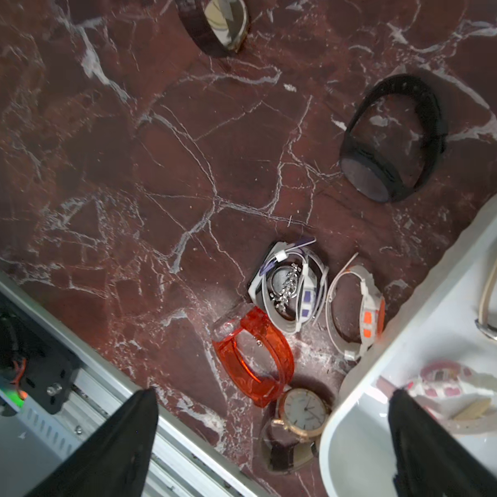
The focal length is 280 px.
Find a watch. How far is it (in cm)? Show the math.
Pixel: (301, 411)
Edge pixels: (280, 473), (305, 389)
Apparent size = √((305 - 280)² + (473 - 389)²) = 88 px
Physical size ≈ 7.1 cm
Distance from the camera = focal length × physical size / apparent size = 280 × 7.1 / 88 = 22.6 cm
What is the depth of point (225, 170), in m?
0.244
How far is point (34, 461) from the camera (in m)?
0.336
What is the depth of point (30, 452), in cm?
33.7
